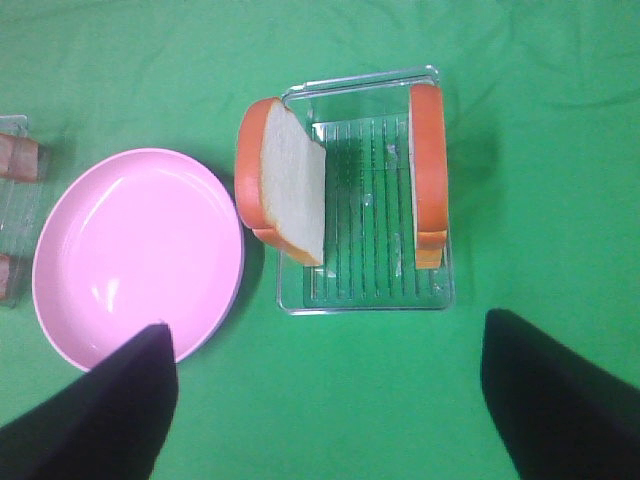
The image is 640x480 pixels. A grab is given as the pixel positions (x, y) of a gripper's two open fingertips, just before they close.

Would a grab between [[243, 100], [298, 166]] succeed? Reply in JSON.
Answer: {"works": false, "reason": "slips"}

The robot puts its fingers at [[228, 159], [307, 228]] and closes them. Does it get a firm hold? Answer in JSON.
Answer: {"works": true}

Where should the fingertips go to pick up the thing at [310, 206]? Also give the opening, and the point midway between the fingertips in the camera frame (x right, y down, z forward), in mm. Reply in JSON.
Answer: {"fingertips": [[231, 146], [305, 126]], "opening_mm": 56, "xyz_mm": [-36, -61, 352]}

